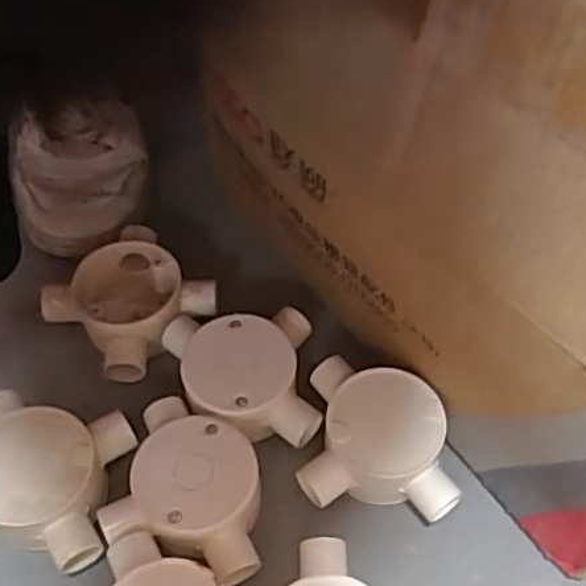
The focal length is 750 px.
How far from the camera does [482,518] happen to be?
40.8cm

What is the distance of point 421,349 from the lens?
39.1 centimetres

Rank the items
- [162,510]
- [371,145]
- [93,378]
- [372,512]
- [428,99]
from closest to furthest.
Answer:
[428,99] → [371,145] → [162,510] → [372,512] → [93,378]

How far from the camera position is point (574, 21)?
0.748 feet

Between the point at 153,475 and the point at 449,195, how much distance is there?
208 mm

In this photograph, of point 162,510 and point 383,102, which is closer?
point 383,102

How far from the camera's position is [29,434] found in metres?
0.395

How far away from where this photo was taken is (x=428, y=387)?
0.404m

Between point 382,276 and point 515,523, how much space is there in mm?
158

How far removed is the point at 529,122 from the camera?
255 millimetres

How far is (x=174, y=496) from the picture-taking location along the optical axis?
37.4 centimetres

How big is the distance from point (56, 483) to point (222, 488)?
0.277ft

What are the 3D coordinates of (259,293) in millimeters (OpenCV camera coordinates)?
(-22, 1, 501)

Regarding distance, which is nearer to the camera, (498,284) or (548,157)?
(548,157)

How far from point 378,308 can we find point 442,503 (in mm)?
109

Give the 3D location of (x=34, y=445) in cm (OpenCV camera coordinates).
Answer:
(-13.4, 7.9, 39.2)

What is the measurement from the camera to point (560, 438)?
0.318 m

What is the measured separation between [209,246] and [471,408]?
22.6cm

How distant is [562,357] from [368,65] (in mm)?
137

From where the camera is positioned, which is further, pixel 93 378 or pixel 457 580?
pixel 93 378

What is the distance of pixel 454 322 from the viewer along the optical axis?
332 mm

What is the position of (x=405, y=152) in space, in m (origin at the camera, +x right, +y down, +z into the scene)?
(0.045, -0.057, 0.301)

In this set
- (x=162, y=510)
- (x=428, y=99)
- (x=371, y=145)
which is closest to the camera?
(x=428, y=99)
